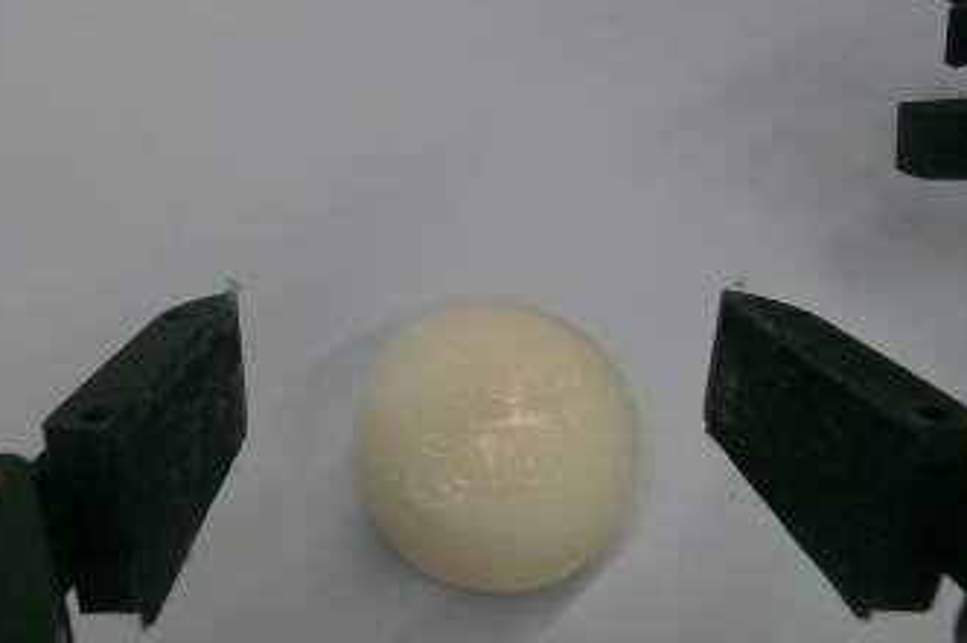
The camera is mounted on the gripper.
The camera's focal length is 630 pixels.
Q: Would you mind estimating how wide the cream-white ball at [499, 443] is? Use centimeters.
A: roughly 6.4 cm
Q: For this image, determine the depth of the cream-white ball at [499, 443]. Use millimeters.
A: roughly 136 mm
